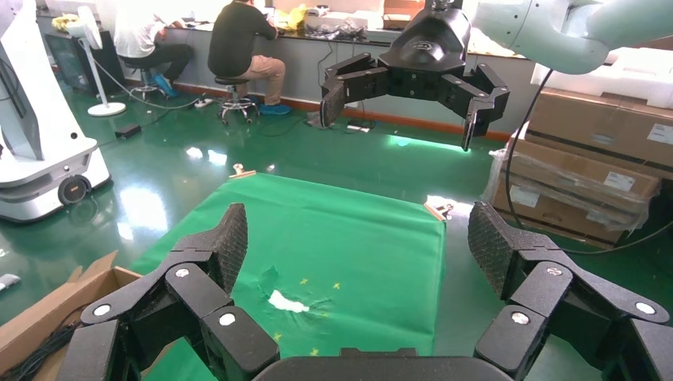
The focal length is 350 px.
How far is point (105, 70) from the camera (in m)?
3.753
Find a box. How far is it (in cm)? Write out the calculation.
Location: (609, 128)
Opposite edges: (598, 160), (615, 96)
Span in pixels = √((615 − 598)² + (160 − 96)²) = 66 px
Actual span ≈ 30.9 cm
Distance = focal length × actual span ÷ span in pixels = 350 × 30.9 ÷ 66 = 163.9 cm
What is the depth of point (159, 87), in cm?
405.8
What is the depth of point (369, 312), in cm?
59.7
